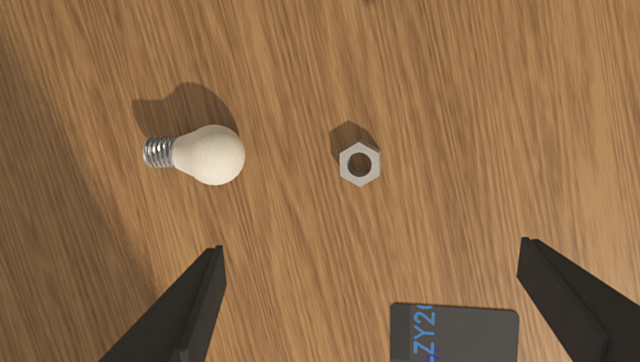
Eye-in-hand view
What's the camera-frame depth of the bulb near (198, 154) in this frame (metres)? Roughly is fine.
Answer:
0.21 m
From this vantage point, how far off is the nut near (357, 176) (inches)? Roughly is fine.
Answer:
8 in
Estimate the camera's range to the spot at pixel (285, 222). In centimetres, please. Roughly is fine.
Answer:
23 cm
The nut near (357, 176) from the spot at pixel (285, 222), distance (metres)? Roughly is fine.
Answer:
0.04 m
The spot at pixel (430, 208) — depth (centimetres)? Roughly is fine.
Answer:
22 cm
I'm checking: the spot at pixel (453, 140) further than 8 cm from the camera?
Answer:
yes
